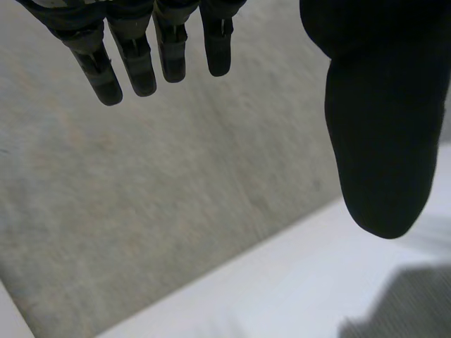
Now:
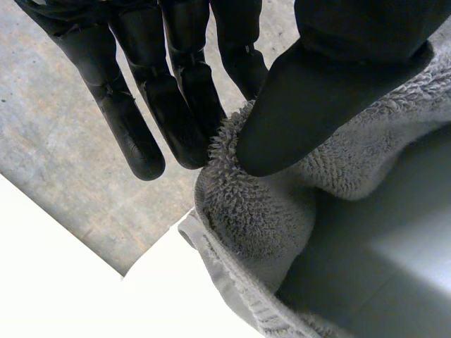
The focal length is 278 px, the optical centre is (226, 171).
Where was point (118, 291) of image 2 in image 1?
out of view
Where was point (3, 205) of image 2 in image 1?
out of view
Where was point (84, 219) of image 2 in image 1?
[31, 286]
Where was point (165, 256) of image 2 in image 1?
out of view
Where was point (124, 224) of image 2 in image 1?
[73, 299]
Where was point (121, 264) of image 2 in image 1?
out of view
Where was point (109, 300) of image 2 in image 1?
out of view
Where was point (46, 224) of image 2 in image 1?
out of view
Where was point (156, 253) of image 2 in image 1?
out of view
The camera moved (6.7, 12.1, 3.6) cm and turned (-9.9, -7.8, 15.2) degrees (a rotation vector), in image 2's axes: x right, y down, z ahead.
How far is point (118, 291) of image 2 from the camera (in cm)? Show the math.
Same point in image 1: out of view, so can't triangulate
Depth by eye ≈ 63.2 cm
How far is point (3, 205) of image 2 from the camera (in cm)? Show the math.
Same point in image 1: out of view, so can't triangulate
Depth by eye ≈ 57.5 cm
